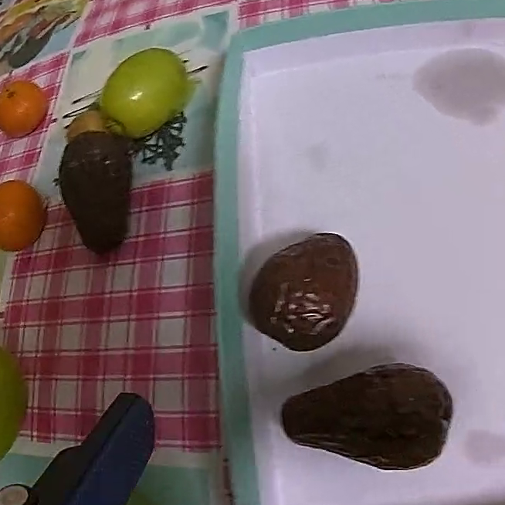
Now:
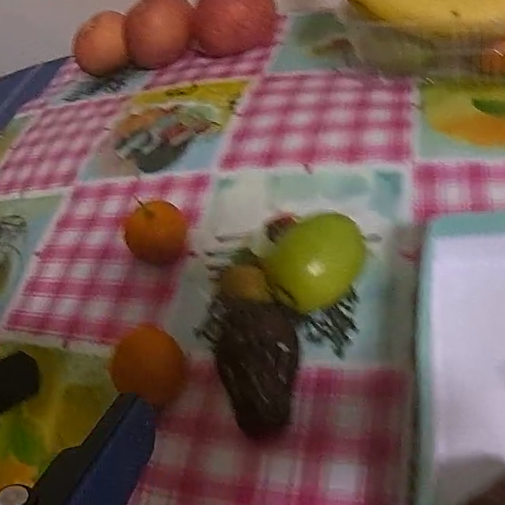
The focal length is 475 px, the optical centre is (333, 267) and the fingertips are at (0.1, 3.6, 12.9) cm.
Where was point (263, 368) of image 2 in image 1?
[94, 185]
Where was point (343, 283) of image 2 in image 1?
[166, 105]
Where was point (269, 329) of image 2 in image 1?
[98, 150]
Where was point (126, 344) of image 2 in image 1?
out of view
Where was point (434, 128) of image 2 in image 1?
out of view
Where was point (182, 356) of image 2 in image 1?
[42, 202]
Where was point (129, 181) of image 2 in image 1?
[2, 78]
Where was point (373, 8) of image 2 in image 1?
out of view
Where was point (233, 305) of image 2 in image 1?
[73, 143]
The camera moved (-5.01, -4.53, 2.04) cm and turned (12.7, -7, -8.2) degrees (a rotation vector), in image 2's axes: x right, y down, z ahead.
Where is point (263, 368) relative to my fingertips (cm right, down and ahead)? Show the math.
In image 1: (94, 185)
Lens distortion: too large to triangulate
Depth by eye: about 18.2 cm
Right of the camera = (x - centre x) * depth / focal length = (263 - 333) * 18.2 / 475 = -2.7 cm
Down from the camera = (y - centre y) * depth / focal length = (368 - 267) * 18.2 / 475 = 3.9 cm
Offset = (right, down, depth) - fingertips = (-2.7, 3.9, 18.2) - (0.1, 3.6, 12.9) = (-2.8, 0.3, 5.3) cm
If I closed now, would that point be between the fingertips? no
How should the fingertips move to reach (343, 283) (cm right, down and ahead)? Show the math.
In image 1: (166, 105)
Lens distortion: too large to triangulate
Depth by eye: about 20.7 cm
Right of the camera = (x - centre x) * depth / focal length = (343 - 333) * 20.7 / 475 = 0.4 cm
Down from the camera = (y - centre y) * depth / focal length = (283 - 267) * 20.7 / 475 = 0.7 cm
Offset = (right, down, depth) - fingertips = (0.4, 0.7, 20.7) - (0.1, 3.6, 12.9) = (0.3, -2.9, 7.8) cm
If I closed now, would that point be between the fingertips? no
